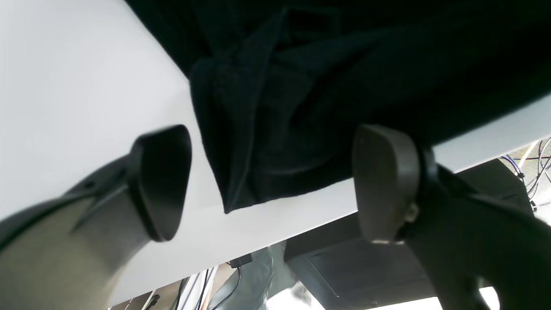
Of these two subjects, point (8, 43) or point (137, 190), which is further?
point (8, 43)

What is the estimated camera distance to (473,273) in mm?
60

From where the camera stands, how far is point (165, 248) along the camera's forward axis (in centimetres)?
21.2

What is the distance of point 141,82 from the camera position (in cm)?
14.2

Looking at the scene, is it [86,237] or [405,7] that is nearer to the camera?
[86,237]

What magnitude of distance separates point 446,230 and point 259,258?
37.26 inches

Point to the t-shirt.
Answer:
(273, 107)

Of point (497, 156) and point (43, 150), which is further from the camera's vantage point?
point (43, 150)

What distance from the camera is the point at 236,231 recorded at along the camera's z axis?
185mm

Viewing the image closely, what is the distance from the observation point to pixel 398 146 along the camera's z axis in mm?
75

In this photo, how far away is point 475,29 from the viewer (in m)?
0.093

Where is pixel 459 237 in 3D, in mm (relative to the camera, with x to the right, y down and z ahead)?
(44, 20, 63)

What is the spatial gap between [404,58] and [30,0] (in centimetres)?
17.3

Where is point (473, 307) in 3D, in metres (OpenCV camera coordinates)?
(0.045, 0.035, 0.060)

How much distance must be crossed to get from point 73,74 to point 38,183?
109 millimetres

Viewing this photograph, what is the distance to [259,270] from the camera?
0.917 meters

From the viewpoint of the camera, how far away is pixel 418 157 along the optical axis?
0.073 metres

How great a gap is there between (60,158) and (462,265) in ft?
0.742
